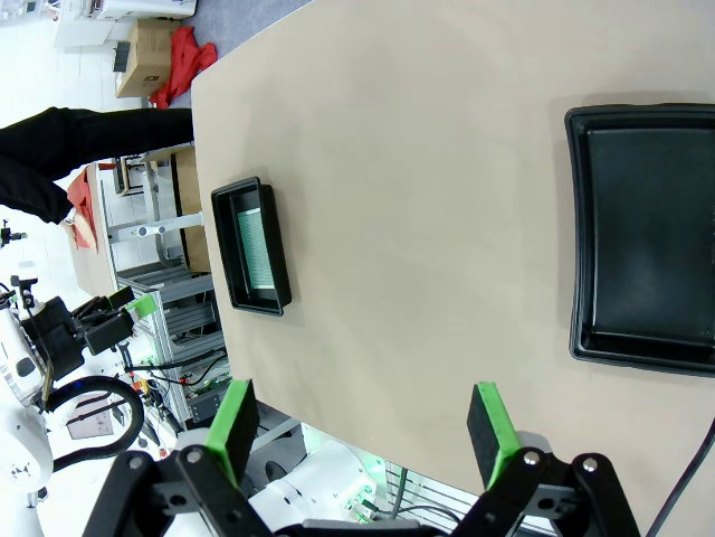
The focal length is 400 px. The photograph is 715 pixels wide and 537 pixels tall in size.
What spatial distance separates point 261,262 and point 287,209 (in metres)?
0.104

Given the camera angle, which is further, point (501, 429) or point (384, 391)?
point (384, 391)

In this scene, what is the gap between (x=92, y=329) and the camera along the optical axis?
0.386 m

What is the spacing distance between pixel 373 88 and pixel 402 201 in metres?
0.123

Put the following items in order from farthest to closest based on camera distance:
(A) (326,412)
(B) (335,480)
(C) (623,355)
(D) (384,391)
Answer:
(B) (335,480) > (A) (326,412) > (D) (384,391) > (C) (623,355)

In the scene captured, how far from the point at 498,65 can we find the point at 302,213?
0.975 ft

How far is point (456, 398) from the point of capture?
15.90 inches

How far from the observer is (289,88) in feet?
1.509

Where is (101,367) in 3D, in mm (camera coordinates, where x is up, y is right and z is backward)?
(-358, -1034, -1347)

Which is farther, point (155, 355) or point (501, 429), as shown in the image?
point (155, 355)

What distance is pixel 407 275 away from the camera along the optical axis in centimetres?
41.1

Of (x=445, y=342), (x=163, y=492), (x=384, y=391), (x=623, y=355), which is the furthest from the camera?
(x=384, y=391)

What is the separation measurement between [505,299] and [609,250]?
106mm

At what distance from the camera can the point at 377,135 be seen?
39.3 centimetres

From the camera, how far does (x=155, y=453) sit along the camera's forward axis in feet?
6.217

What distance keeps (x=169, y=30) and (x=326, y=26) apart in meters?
2.504

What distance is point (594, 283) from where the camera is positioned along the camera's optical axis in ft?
0.924

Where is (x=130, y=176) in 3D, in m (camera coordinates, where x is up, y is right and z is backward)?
(0.766, -1.700, -2.576)

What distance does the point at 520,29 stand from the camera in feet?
0.879

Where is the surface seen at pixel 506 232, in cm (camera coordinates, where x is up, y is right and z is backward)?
(4.0, 13.0, -32.8)

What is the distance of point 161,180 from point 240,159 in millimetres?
1661

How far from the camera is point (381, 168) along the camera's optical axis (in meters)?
0.400

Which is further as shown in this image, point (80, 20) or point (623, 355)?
point (80, 20)
